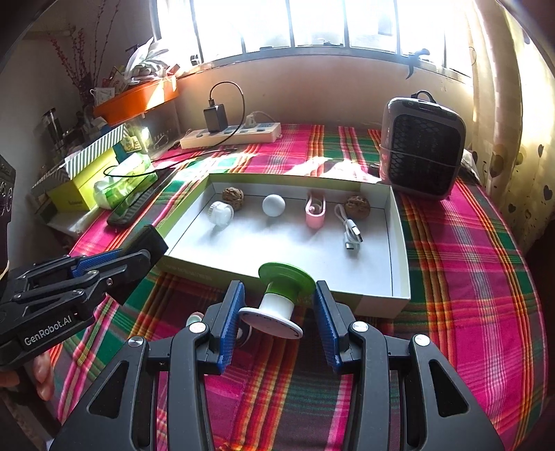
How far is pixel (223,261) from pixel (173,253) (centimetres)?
6.7 cm.
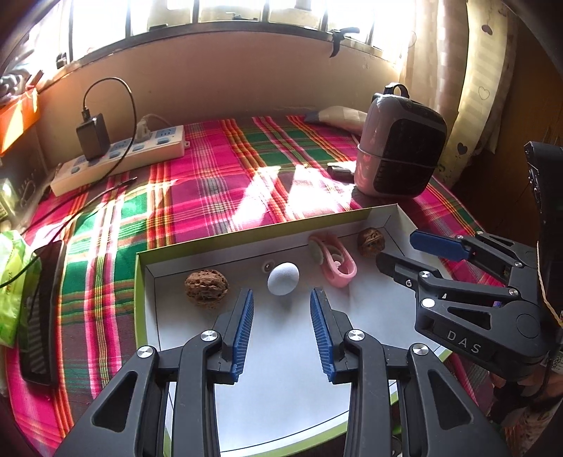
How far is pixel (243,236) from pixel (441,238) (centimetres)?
16.2 cm.
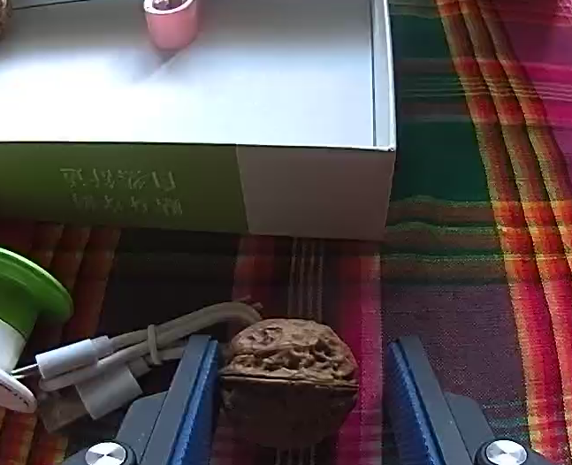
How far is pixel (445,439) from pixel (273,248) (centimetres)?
8.3 cm.
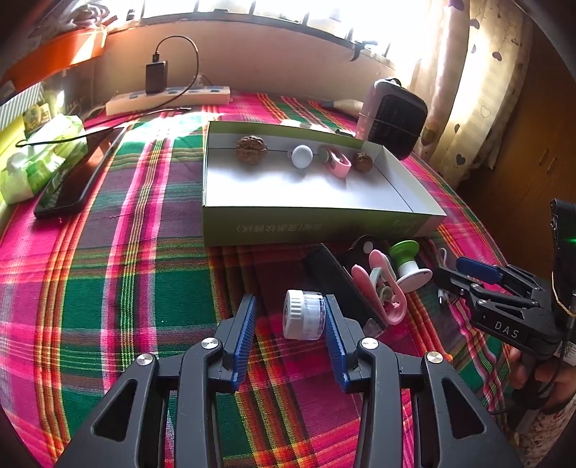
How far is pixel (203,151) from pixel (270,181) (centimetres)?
9.1 cm.
